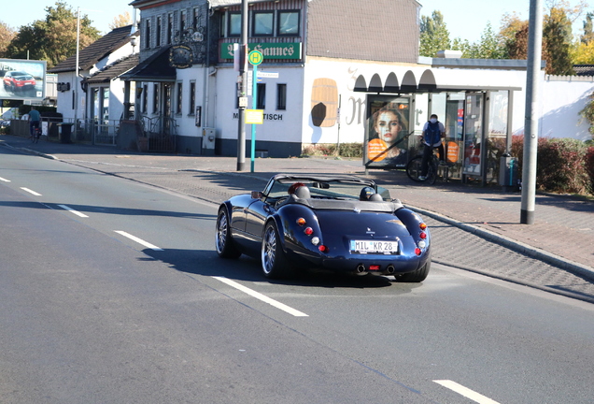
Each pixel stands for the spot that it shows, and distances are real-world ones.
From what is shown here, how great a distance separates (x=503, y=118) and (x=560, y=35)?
3239cm

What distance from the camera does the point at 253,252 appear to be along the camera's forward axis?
10477mm

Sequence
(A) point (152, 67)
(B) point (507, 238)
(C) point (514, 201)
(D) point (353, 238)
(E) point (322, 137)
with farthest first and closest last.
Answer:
(A) point (152, 67), (E) point (322, 137), (C) point (514, 201), (B) point (507, 238), (D) point (353, 238)

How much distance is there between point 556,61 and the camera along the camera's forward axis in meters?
50.6

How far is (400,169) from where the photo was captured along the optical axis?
2583cm

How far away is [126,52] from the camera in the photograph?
58500 mm

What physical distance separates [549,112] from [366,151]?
1773 centimetres

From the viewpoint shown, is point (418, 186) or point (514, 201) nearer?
point (514, 201)

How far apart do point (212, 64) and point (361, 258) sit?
110ft

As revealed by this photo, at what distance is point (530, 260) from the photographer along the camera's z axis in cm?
1214

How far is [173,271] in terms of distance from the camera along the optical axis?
400 inches

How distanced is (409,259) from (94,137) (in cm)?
4516

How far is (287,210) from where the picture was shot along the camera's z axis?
31.7 feet

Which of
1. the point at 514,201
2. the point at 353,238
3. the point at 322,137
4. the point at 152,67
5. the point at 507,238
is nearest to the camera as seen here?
the point at 353,238

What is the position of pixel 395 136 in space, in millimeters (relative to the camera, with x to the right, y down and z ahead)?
(2818, -1883, 25969)

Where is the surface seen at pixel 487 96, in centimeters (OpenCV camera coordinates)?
(452, -248, 2147)

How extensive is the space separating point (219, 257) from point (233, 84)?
30.0 m

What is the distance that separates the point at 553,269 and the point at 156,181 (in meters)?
14.9

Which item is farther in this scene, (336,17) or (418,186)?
(336,17)

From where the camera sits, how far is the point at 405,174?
26.6 m

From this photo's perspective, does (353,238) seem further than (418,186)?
No

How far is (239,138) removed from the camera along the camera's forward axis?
88.1 feet

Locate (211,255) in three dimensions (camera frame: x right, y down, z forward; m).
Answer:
(-1.09, 0.69, 11.62)
